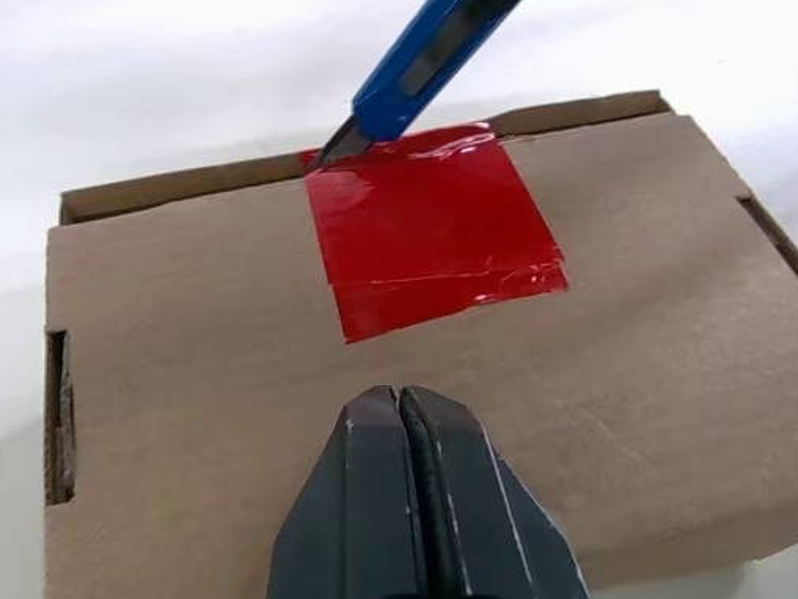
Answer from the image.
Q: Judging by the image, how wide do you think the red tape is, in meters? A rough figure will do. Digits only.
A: 0.05
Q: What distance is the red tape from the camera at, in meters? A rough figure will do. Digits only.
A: 0.13
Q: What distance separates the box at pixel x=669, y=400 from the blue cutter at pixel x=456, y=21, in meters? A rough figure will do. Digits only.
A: 0.08
